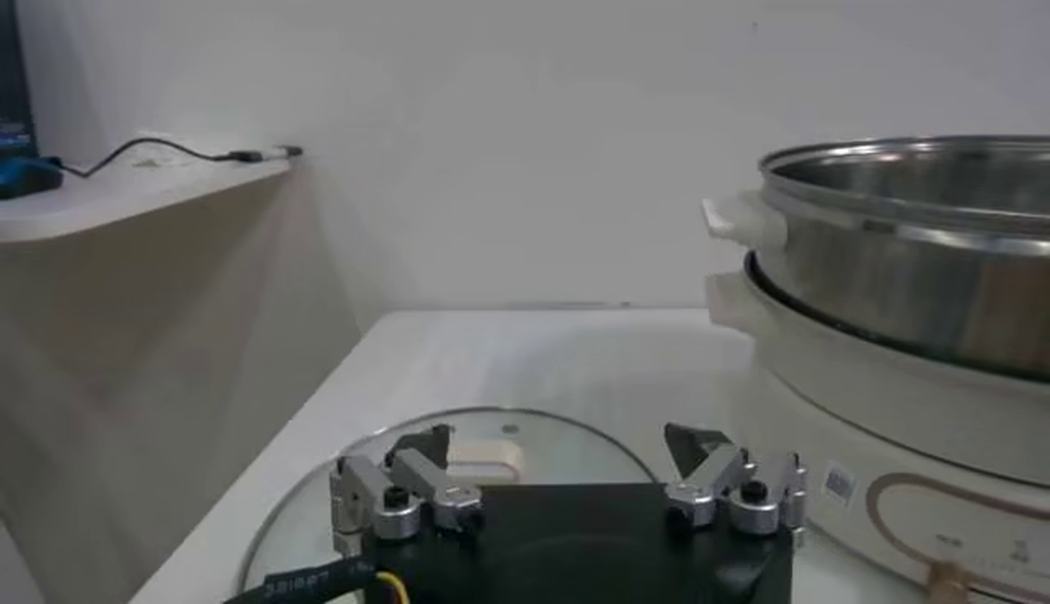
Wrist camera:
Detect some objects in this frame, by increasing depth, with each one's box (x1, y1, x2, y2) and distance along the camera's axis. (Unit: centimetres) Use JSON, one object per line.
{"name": "stainless steel steamer pot", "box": [704, 136, 1050, 381], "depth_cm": 23.7}
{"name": "white electric cooker", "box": [707, 264, 1050, 602], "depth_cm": 27.6}
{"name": "glass pot lid", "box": [238, 407, 656, 591], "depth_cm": 40.2}

